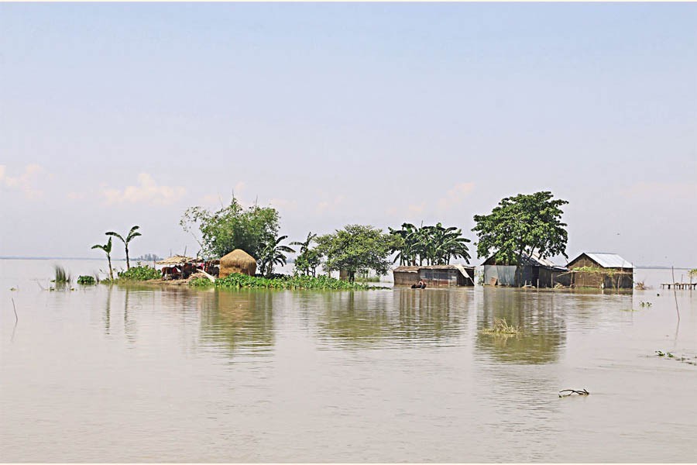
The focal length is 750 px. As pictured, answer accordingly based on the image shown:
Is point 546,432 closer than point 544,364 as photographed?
Yes

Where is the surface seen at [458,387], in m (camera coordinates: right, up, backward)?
(1.86, -2.62, -12.58)

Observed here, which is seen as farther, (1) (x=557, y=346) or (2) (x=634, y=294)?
(2) (x=634, y=294)

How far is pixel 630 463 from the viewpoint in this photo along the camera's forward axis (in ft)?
27.6

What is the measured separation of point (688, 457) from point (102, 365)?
10597 millimetres

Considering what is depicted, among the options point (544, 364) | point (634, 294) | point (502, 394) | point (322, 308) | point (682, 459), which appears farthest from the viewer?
point (634, 294)

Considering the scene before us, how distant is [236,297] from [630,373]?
2436 cm

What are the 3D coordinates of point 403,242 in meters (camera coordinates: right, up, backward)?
(4.21, -0.75, -57.53)

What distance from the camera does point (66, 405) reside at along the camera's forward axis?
11.0m

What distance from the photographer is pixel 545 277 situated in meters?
57.2

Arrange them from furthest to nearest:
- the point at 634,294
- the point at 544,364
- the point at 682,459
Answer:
1. the point at 634,294
2. the point at 544,364
3. the point at 682,459

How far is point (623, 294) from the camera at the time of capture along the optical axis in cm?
4738

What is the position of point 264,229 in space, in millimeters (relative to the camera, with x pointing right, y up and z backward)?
(-6151, 198, -54656)

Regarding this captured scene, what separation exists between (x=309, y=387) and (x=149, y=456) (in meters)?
4.40

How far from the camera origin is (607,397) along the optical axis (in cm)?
1184

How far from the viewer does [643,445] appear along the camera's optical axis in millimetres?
9117

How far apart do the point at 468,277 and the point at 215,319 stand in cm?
3702

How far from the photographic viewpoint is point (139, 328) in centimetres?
2125

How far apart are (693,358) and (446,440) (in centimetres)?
954

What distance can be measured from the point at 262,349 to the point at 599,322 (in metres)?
13.6

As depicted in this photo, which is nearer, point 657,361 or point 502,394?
point 502,394

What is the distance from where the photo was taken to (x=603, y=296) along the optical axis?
4500cm

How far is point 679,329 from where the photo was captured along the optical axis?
23.3 meters
